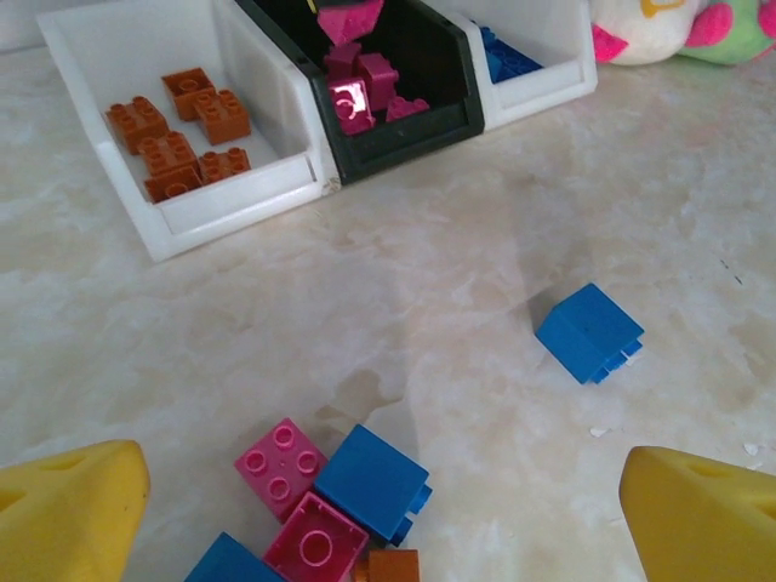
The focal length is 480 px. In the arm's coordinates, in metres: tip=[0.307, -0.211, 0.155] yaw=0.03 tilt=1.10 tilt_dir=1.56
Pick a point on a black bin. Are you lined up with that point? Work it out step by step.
Black bin: at (412, 121)
Spot straight below the gripper: (355, 560)
Error right in the image ≈ 0.027 m
Error up in the image ≈ 0.256 m
Image right, in the arm's axes = (cos(yaw), sin(yaw)) = (cos(0.03), sin(0.03)) = (1.000, 0.030)
Image up, in the arm's axes = (-sin(yaw), cos(yaw)) = (-0.030, 1.000)
Move = error right × image right + error up × image up = 0.027 × (1.000, 0.030) + 0.256 × (-0.030, 1.000) = (0.019, 0.257) m
Goal = tip + move = (0.307, -0.211) + (0.019, 0.257) = (0.326, 0.046) m
Length of the move = √(0.019² + 0.257²) = 0.258 m
Lined up (within 0.02 m)? 0.258 ≥ 0.02, so no
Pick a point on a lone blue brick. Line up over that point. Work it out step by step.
Lone blue brick: at (591, 332)
Spot straight below the gripper: (355, 560)
Error right in the image ≈ 0.117 m
Error up in the image ≈ 0.105 m
Image right, in the arm's axes = (cos(yaw), sin(yaw)) = (cos(0.03), sin(0.03)) = (1.000, 0.030)
Image up, in the arm's axes = (-sin(yaw), cos(yaw)) = (-0.030, 1.000)
Move = error right × image right + error up × image up = 0.117 × (1.000, 0.030) + 0.105 × (-0.030, 1.000) = (0.114, 0.109) m
Goal = tip + move = (0.307, -0.211) + (0.114, 0.109) = (0.421, -0.102) m
Length of the move = √(0.114² + 0.109²) = 0.158 m
Lined up before moving (within 0.02 m)? 0.158 ≥ 0.02, so no
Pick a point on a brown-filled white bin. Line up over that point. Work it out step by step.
Brown-filled white bin: at (230, 200)
Spot straight below the gripper: (355, 560)
Error right in the image ≈ -0.081 m
Error up in the image ≈ 0.179 m
Image right, in the arm's axes = (cos(yaw), sin(yaw)) = (cos(0.03), sin(0.03)) = (1.000, 0.030)
Image up, in the arm's axes = (-sin(yaw), cos(yaw)) = (-0.030, 1.000)
Move = error right × image right + error up × image up = -0.081 × (1.000, 0.030) + 0.179 × (-0.030, 1.000) = (-0.086, 0.177) m
Goal = tip + move = (0.307, -0.211) + (-0.086, 0.177) = (0.221, -0.034) m
Length of the move = √((-0.086)² + 0.177²) = 0.197 m
Lined up before moving (within 0.02 m)? 0.197 ≥ 0.02, so no
